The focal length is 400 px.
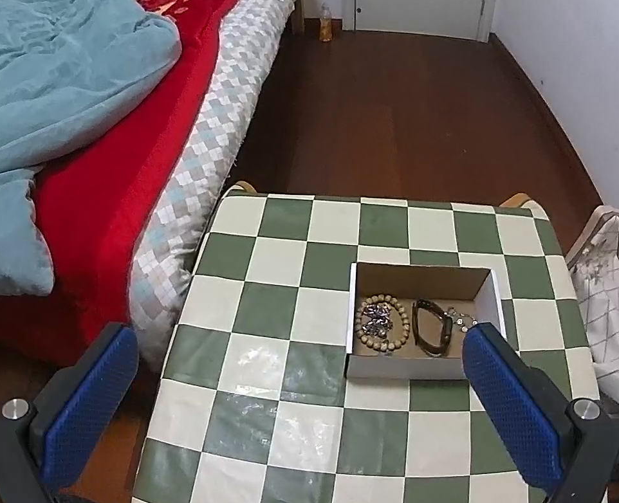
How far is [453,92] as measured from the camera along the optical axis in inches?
65.89

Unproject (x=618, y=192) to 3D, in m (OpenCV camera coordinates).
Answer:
(1.032, -0.162, 1.010)

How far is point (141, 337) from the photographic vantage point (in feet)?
1.81

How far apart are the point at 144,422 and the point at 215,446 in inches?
21.64

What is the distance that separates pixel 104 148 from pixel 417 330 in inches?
24.36

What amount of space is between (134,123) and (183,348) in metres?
0.48

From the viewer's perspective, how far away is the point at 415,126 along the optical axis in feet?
4.91

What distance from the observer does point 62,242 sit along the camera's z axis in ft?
1.69

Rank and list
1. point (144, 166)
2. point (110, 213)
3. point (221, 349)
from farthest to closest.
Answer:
point (144, 166) > point (110, 213) > point (221, 349)

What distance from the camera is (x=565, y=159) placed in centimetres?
134.9

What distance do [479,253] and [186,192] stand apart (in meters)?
0.48

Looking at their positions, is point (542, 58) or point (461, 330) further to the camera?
point (542, 58)

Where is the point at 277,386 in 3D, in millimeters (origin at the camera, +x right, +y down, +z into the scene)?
(-37, 162, 450)

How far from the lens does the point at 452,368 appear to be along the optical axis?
0.42m

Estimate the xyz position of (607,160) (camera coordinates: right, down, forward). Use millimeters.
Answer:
(1042, -283, 1061)

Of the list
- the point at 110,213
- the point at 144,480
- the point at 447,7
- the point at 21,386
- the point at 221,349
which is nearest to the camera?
the point at 144,480

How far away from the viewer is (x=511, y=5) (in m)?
1.67

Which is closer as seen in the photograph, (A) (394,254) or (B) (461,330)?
(B) (461,330)

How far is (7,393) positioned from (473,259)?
3.883 ft

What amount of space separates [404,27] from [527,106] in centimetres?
95.0

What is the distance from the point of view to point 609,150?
3.410 feet

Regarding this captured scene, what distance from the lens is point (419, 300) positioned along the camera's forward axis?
0.49 meters

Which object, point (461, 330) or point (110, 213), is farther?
point (110, 213)
